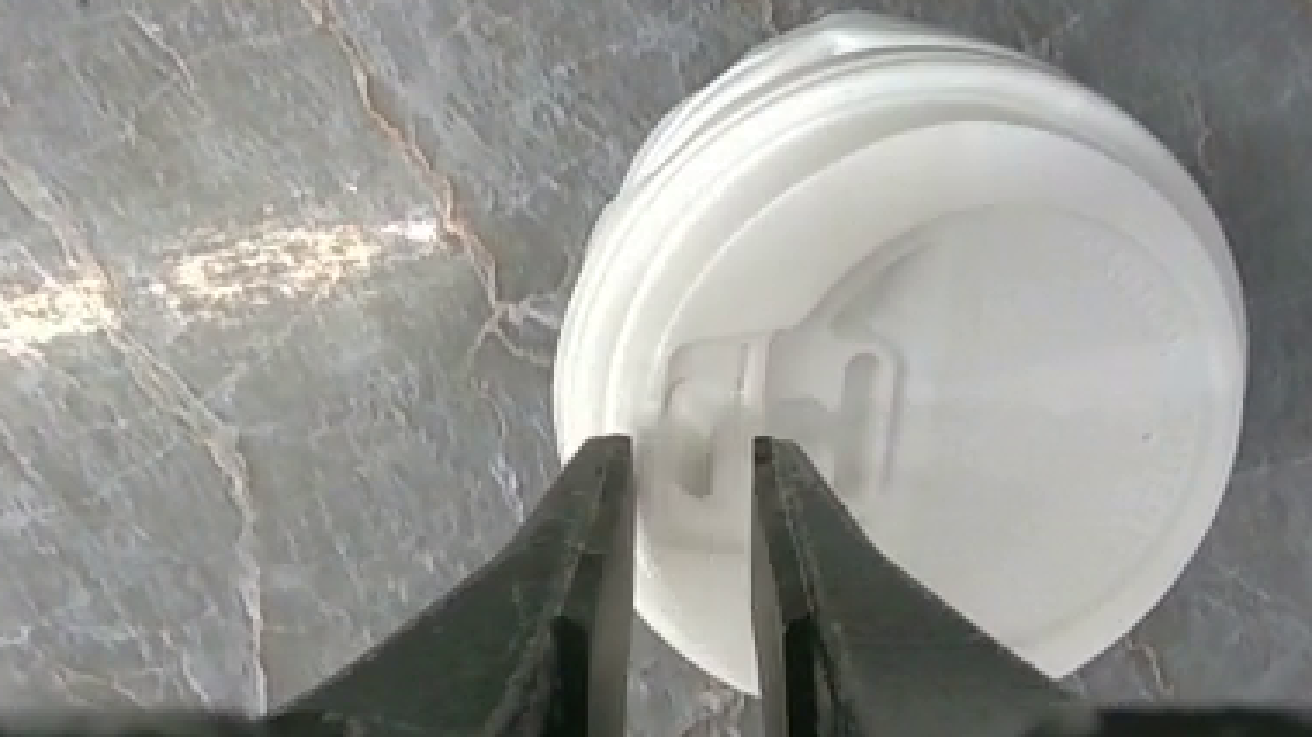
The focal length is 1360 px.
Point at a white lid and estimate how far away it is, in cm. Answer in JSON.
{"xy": [988, 323], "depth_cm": 16.5}
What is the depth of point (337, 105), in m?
0.183
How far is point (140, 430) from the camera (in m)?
0.192
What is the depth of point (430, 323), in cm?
19.2
